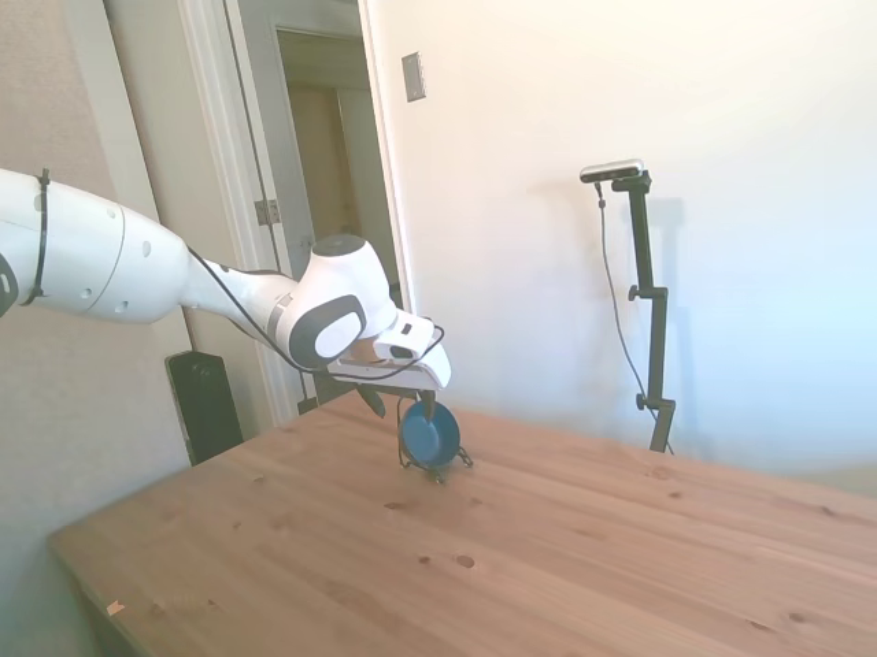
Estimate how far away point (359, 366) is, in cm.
82.5
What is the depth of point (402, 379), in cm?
81.4
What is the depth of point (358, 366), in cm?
82.6
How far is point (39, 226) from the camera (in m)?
0.42
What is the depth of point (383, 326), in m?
0.74
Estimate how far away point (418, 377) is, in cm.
79.7
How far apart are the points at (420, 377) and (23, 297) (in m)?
0.48
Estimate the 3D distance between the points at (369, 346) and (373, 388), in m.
0.15
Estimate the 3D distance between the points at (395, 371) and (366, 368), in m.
0.05
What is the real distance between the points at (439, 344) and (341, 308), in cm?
17.6
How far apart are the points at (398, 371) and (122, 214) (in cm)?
42.4
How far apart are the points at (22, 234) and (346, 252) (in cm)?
32.8
